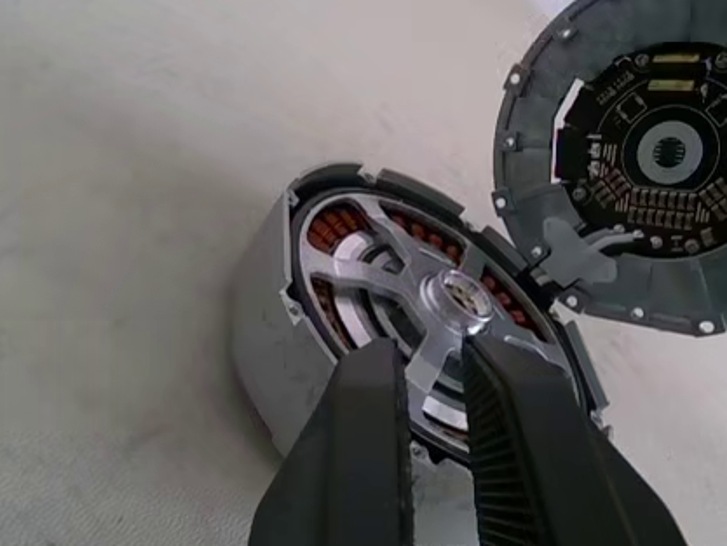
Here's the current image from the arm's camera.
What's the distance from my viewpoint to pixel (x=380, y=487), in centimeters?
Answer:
Roughly 6.5cm
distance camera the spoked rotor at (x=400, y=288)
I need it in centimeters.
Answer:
Roughly 16.9cm
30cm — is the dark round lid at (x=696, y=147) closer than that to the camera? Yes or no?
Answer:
Yes
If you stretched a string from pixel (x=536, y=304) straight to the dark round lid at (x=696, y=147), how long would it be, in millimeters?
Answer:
Roughly 58mm
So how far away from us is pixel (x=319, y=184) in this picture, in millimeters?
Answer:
Roughly 191mm
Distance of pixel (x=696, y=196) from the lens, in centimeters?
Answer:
Roughly 17.5cm
